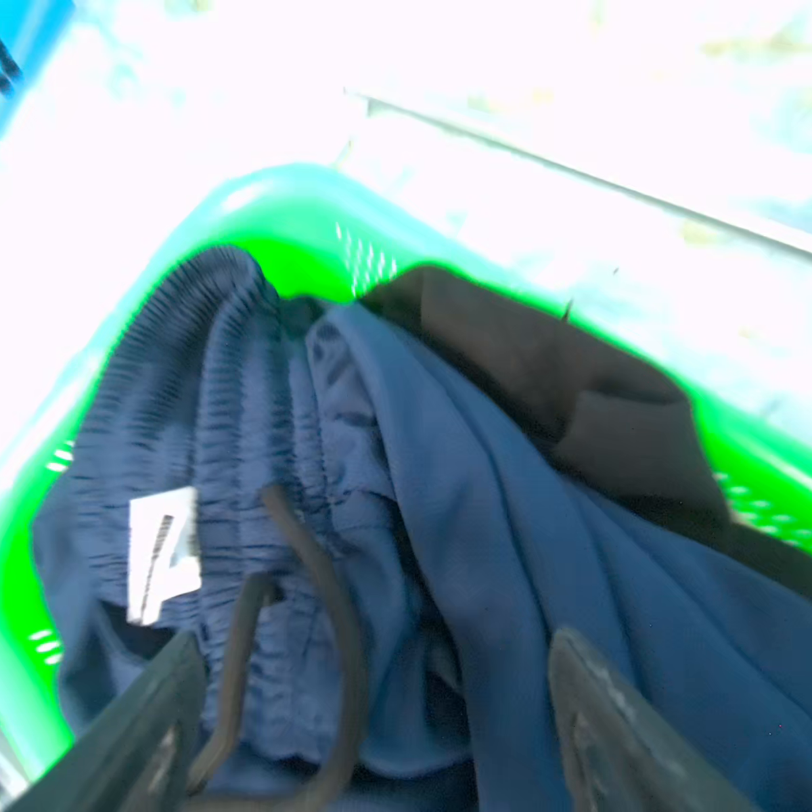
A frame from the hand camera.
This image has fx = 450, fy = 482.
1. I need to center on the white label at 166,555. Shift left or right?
left
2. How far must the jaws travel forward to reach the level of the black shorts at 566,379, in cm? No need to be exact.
8
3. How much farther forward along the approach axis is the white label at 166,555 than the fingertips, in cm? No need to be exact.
4
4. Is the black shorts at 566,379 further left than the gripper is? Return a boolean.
false
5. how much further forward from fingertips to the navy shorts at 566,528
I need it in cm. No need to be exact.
3
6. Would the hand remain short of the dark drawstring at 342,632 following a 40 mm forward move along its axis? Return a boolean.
false
